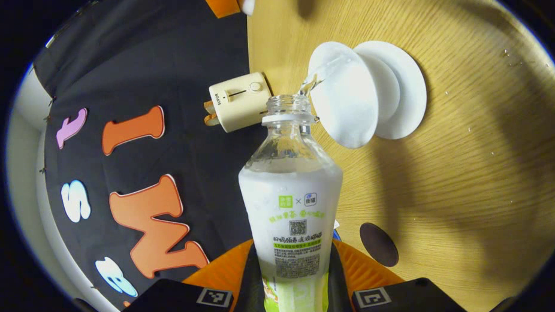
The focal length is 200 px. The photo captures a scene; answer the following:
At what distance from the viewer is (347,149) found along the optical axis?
26.8 centimetres

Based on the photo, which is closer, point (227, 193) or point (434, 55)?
point (434, 55)

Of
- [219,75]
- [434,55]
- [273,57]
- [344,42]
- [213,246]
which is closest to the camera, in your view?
[434,55]

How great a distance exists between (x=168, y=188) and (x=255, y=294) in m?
0.592

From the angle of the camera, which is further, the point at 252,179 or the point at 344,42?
the point at 344,42

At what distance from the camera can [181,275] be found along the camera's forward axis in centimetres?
45.0

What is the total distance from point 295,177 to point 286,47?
34.1 centimetres

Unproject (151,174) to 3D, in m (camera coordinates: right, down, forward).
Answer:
(-0.445, 0.069, 0.569)

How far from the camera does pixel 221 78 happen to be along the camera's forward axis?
2.275ft

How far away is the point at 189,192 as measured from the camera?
1.858ft

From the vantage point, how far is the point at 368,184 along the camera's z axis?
0.786 feet

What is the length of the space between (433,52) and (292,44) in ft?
0.869

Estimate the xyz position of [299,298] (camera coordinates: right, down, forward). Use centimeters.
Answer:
(1.2, 10.9, 9.4)

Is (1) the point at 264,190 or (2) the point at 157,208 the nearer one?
(1) the point at 264,190

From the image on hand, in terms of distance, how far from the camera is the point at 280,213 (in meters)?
0.087

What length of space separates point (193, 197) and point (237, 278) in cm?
54.5

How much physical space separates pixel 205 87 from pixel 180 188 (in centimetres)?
43.9

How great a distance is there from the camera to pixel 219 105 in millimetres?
456

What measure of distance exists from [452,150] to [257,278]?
0.177 metres

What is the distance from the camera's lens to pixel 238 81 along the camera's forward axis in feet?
1.563

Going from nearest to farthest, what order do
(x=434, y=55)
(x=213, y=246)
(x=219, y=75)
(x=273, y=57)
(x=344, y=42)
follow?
1. (x=434, y=55)
2. (x=344, y=42)
3. (x=273, y=57)
4. (x=213, y=246)
5. (x=219, y=75)

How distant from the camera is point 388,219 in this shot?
21.3 centimetres

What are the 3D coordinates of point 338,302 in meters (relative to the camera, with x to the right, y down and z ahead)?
(0.026, 0.078, 0.060)
